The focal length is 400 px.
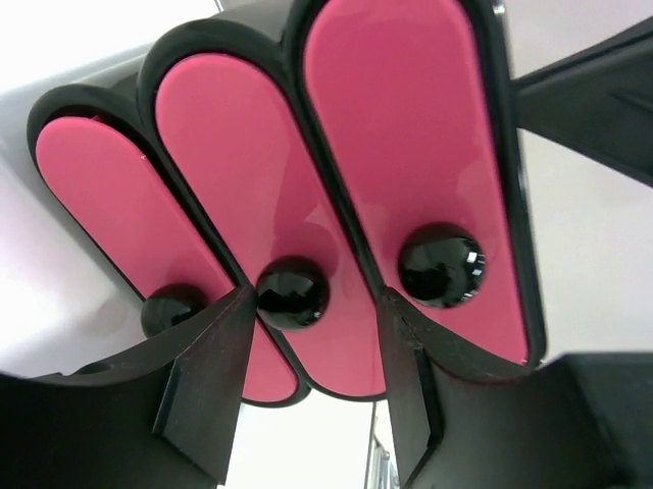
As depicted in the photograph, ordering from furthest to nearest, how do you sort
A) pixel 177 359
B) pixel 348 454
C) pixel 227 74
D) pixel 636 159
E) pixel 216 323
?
pixel 348 454 → pixel 636 159 → pixel 227 74 → pixel 216 323 → pixel 177 359

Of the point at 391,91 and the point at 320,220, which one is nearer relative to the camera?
the point at 391,91

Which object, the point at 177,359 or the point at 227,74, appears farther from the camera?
the point at 227,74

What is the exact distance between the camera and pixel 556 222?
50.2cm

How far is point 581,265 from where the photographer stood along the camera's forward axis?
1.720 ft

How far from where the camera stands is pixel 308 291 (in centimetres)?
15.5

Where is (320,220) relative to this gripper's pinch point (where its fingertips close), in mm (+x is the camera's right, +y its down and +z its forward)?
(3, -28, 4)

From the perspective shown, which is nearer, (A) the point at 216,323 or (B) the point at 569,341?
(A) the point at 216,323

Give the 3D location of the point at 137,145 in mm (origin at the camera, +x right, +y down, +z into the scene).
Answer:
(-72, -37, 148)

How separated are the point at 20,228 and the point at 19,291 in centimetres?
2.5

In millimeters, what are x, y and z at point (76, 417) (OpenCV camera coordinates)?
(-32, 22, 49)

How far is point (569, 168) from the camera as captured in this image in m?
0.464

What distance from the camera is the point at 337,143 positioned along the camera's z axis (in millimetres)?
133

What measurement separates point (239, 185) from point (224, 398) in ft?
0.248

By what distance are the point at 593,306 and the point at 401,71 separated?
0.571m

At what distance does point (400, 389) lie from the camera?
0.338ft

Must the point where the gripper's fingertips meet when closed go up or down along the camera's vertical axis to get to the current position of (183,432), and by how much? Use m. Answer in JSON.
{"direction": "down", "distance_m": 0.020}

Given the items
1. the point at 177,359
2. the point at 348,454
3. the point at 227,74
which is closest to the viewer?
the point at 177,359

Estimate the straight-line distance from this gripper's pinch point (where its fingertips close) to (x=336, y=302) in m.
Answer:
0.030

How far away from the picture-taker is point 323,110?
127 millimetres

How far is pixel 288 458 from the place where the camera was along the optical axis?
297 millimetres

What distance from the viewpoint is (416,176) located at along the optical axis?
135 mm

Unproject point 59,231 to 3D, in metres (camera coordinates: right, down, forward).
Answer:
(-0.117, -0.006, 0.171)

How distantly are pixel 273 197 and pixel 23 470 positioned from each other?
114mm

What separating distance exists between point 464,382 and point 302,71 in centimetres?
10.2

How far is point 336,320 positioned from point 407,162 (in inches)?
3.31

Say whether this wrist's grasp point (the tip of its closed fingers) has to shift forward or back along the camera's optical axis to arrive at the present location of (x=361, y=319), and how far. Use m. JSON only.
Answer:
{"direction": "forward", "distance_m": 0.032}
